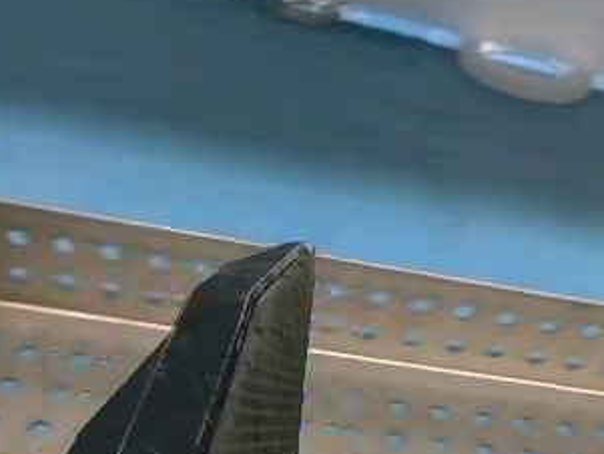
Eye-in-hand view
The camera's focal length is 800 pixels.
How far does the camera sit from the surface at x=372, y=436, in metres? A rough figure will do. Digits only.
0.26

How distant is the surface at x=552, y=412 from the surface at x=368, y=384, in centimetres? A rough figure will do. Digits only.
7

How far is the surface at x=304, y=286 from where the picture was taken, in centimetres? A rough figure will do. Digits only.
10

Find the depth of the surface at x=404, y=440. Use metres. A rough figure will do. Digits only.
0.26

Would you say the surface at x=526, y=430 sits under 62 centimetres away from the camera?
yes

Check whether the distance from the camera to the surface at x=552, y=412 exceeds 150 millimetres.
yes

